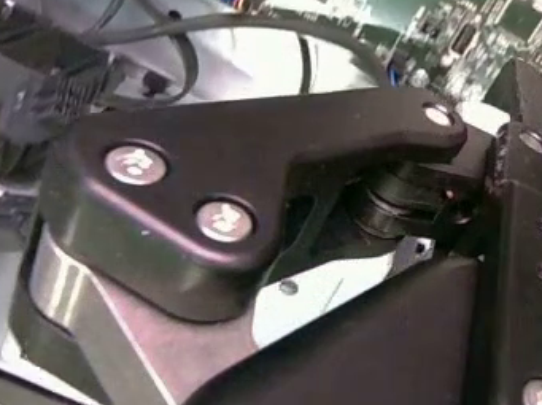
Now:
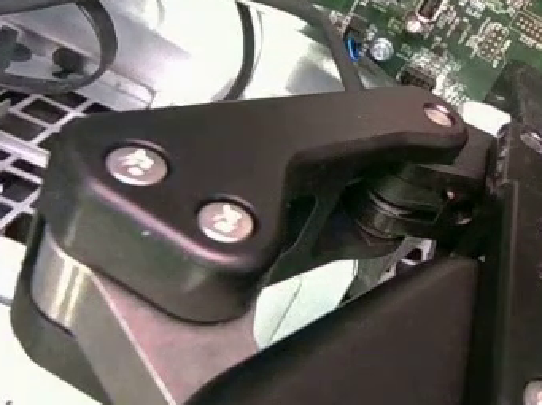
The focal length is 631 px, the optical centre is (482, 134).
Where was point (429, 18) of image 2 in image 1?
[461, 54]
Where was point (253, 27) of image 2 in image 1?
[310, 58]
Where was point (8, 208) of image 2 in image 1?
hidden
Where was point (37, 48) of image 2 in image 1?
[131, 72]
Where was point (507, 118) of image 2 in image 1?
moved
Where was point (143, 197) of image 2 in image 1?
on the gripper
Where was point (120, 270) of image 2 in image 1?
on the gripper
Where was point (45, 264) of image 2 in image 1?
on the gripper
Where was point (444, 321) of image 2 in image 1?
on the gripper
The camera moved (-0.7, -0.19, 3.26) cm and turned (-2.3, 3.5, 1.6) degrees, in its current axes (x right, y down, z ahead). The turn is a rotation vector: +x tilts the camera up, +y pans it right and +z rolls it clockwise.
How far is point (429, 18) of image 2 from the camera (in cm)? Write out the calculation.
In image 1: (461, 54)
Lens distortion: small
Without the rotation = (461, 54) rotated by (2.3, -3.5, -1.6) degrees = (419, 29)
Parallax in y = 29 - 18 = 11 px
Pixels from centre = 29 - 134 = -105 px
Depth = (focal length * move down - pixels from centre * move ahead) / parallax = (631 * (-0.19) - (-105) * 3.26) / 11 = (-119.89 - (-342.3)) / 11 = 222.41 / 11 = 20.2 cm
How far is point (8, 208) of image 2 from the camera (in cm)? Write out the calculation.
In image 1: hidden, so can't triangulate
Estimated depth ≈ 17.4 cm
